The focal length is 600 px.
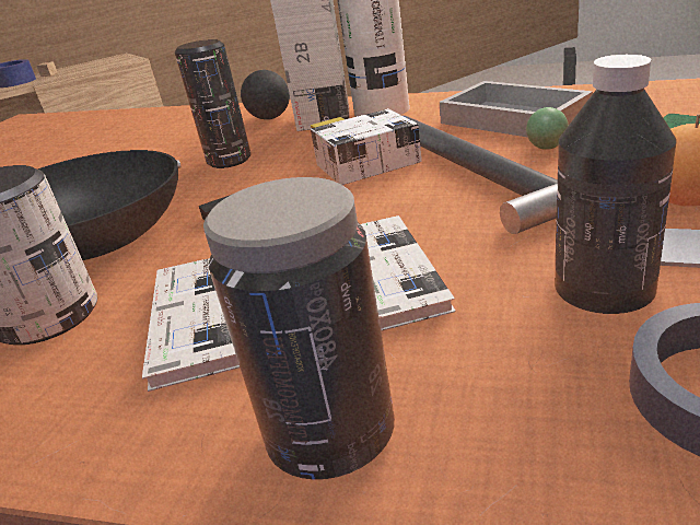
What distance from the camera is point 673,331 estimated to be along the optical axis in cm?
32.1

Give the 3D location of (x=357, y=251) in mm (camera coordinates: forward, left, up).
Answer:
(251, -3, 5)

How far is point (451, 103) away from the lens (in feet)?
2.344

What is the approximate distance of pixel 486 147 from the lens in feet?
2.134

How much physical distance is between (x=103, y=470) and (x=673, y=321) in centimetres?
31.8

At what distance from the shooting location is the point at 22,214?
1.338ft

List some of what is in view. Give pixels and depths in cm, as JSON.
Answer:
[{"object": "ball", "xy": [546, 127], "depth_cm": 59.3}, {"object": "box", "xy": [366, 146], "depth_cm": 60.6}, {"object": "tile", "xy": [688, 248], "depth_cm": 41.5}, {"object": "can", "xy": [13, 253], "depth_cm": 41.1}]

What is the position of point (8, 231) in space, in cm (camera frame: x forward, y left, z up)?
(40.4, 21.9, 2.0)

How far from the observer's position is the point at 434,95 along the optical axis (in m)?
0.850

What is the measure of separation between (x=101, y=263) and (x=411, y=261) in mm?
280

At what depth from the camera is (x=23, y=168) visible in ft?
1.433

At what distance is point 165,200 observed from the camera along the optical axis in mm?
545

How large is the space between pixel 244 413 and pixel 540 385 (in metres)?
0.168

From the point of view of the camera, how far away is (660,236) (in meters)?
0.352

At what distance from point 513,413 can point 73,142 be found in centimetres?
79.0
